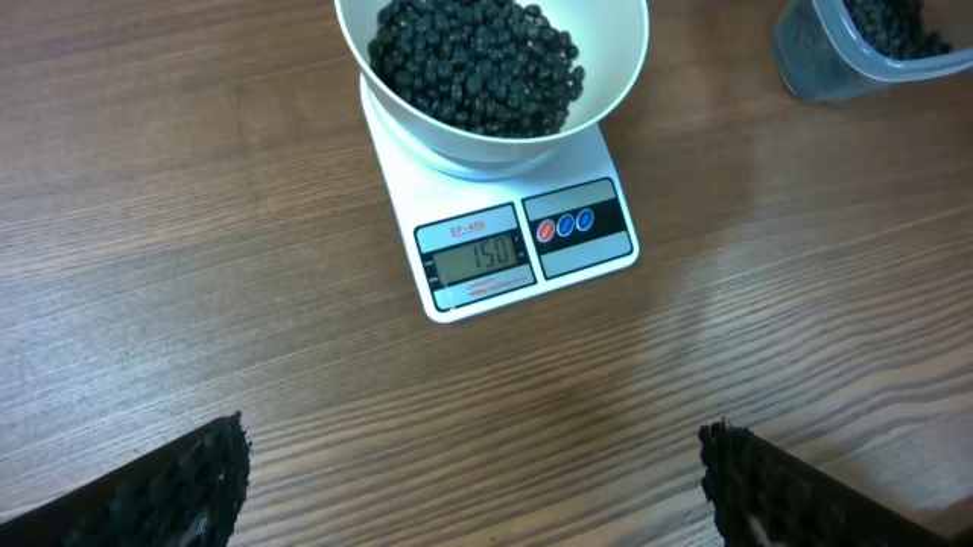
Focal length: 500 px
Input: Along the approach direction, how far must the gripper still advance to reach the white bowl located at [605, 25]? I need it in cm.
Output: 26.6
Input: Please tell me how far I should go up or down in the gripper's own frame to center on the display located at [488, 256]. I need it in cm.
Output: 5.5 down
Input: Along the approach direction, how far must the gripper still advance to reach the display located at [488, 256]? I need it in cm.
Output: 21.6
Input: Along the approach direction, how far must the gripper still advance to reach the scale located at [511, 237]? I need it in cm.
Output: 22.5
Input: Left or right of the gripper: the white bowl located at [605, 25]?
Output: right
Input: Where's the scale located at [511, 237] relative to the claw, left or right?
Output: right
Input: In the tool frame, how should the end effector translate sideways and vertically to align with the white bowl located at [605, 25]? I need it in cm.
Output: 7.2 to the right, 7.7 up
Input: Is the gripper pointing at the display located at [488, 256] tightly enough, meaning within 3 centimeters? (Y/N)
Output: N
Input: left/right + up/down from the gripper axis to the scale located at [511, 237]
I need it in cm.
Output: 1.5 to the right, 4.6 down
